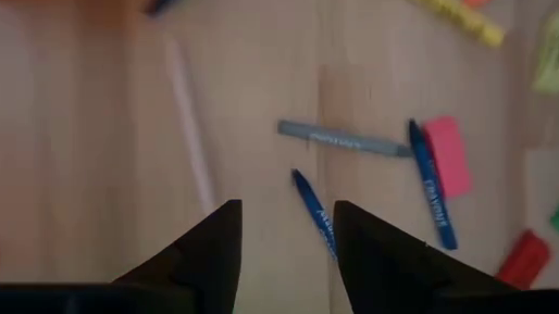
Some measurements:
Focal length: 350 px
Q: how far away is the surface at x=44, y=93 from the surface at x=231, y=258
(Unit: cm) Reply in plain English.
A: Roughly 16.8 centimetres.
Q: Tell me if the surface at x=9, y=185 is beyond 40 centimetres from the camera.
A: no
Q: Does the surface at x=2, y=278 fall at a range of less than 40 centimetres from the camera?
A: yes
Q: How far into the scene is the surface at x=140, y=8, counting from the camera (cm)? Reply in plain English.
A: I'd say 19.4 centimetres.
